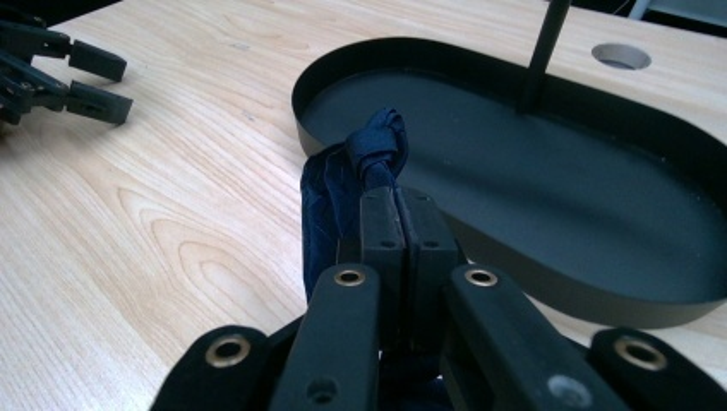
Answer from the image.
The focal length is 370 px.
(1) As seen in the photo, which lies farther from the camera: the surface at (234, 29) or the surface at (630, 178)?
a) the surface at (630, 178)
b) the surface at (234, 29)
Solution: b)
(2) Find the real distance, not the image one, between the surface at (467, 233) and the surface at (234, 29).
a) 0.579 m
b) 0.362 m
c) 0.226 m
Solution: b)
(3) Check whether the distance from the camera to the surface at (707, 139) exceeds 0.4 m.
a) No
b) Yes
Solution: a)
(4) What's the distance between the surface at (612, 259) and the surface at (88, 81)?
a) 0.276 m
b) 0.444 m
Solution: b)
